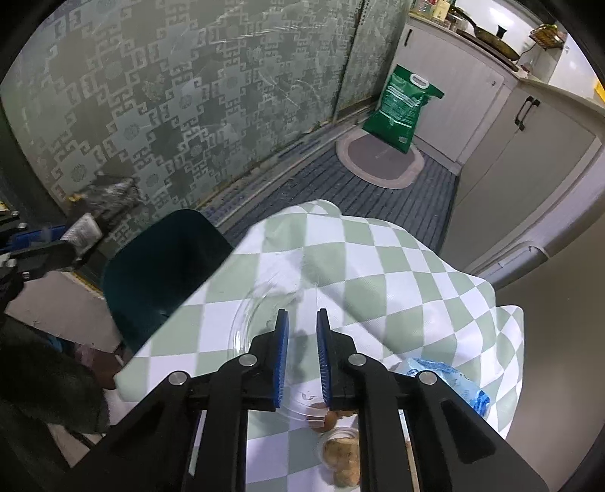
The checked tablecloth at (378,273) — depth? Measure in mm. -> Depth: 157mm.
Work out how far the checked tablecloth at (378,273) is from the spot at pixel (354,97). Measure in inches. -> It's about 43.3in.
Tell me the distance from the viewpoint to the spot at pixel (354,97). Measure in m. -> Its depth is about 0.911m.
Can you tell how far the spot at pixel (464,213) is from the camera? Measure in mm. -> Around 650mm.
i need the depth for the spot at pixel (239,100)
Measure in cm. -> About 41.2cm from the camera.
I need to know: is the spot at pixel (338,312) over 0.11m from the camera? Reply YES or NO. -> YES.
